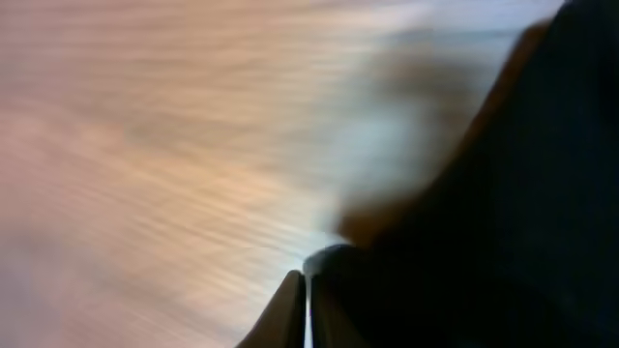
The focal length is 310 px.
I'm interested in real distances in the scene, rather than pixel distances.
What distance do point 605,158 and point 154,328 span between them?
0.192m

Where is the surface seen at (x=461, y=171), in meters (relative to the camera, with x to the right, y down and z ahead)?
(0.046, 0.000, 0.094)

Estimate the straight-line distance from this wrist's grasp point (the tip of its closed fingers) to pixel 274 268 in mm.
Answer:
33

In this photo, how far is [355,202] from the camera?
0.354ft

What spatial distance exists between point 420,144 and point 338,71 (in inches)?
1.36

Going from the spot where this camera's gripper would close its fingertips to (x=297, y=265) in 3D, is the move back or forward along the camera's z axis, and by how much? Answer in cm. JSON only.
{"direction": "forward", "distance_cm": 2.6}

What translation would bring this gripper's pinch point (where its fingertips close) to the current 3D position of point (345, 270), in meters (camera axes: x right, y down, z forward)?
(0.014, 0.001, 0.019)

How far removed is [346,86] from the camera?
0.330 feet

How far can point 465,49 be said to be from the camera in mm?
87

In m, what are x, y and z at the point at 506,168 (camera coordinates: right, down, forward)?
(0.057, -0.001, 0.089)

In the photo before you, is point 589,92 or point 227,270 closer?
point 589,92

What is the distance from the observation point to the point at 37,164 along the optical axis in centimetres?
16.3

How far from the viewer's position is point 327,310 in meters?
0.067

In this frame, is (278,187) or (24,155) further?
(24,155)

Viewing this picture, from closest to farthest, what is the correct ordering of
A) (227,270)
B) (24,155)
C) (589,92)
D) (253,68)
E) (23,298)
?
(589,92)
(253,68)
(227,270)
(24,155)
(23,298)

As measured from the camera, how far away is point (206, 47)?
0.115m

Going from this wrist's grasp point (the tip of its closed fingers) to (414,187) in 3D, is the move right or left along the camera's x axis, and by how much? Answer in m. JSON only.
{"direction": "right", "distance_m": 0.034}

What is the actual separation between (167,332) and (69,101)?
0.121m

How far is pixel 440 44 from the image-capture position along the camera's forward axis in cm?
8.9

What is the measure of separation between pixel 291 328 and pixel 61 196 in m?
0.161

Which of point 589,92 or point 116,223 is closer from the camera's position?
point 589,92

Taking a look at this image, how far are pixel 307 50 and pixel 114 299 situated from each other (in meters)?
0.160

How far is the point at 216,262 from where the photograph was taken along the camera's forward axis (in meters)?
0.135

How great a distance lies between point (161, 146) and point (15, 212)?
0.395ft

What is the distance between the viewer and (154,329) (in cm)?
15.9

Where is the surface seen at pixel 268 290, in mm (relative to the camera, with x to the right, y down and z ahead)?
(-16, 48, 129)

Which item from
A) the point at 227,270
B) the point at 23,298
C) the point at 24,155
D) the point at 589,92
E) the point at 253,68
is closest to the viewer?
the point at 589,92
